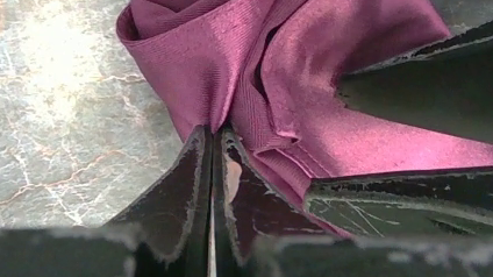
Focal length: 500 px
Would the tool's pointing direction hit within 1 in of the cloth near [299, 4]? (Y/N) N
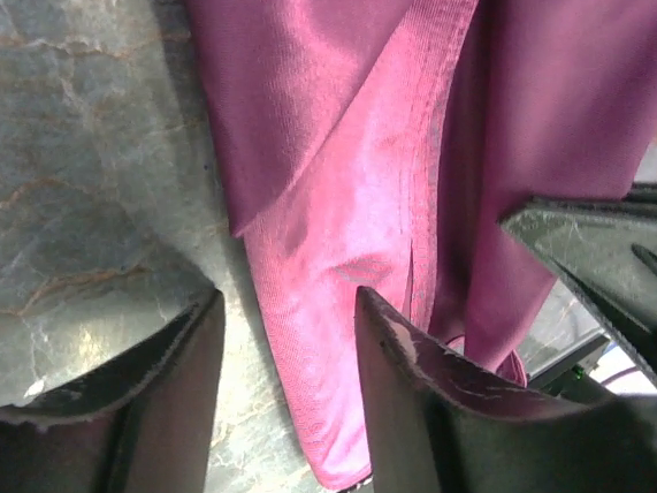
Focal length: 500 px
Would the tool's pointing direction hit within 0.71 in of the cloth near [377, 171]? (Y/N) N
